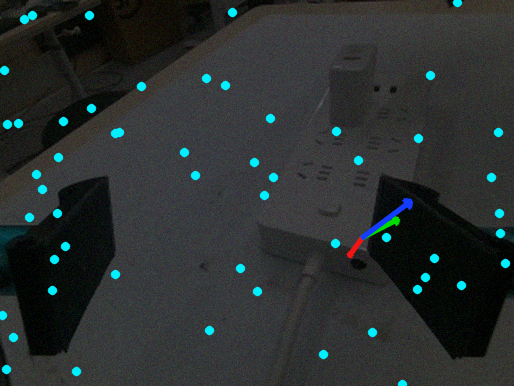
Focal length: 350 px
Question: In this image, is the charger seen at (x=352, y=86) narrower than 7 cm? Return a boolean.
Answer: true

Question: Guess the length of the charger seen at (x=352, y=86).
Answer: 6.7 cm

